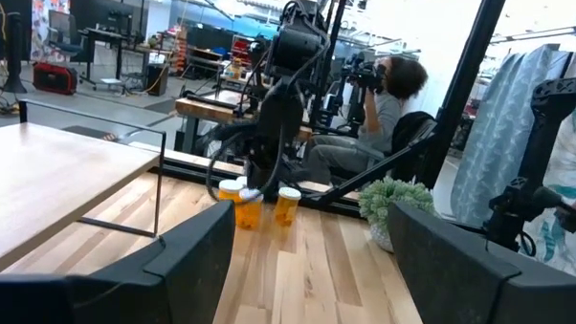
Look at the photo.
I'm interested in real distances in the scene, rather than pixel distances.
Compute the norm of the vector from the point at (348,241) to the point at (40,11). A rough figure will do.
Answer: 205 inches
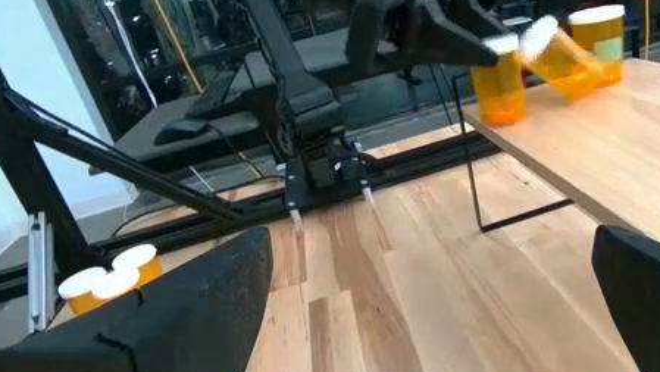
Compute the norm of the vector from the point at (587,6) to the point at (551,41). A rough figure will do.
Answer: 85 inches
